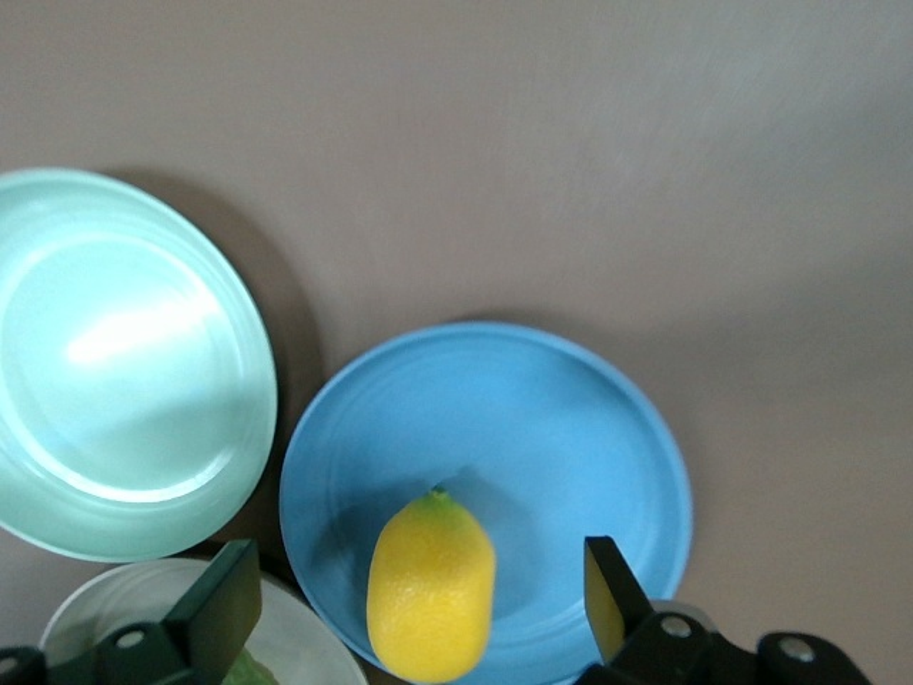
Q1. How far in front of the tool tip does the lemon sit along the tool axis, ignoring sideways offset?
Options: 3 cm | 5 cm
A1. 5 cm

Q2. need the TCP aimed at the lemon, camera frame up or down?
Options: down | up
A2. down

